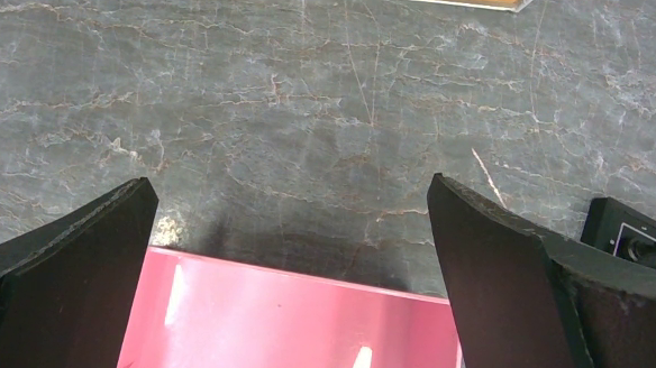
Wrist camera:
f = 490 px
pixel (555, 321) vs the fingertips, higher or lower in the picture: Lower
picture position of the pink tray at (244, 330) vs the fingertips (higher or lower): Lower
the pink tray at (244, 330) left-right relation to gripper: Left
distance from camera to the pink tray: 29 cm
